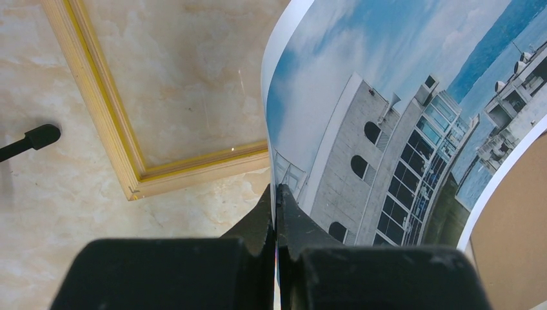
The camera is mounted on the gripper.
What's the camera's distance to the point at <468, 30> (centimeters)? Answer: Approximately 25.8 cm.
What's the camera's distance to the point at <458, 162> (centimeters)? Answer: Depth: 28.8 cm.
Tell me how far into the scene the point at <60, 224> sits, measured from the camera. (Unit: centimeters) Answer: I'd say 26.3 cm.
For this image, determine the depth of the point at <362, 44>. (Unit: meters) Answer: 0.233 m or so.
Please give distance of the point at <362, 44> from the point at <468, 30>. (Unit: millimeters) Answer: Roughly 113 mm in a straight line.
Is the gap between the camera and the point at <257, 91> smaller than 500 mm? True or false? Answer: true
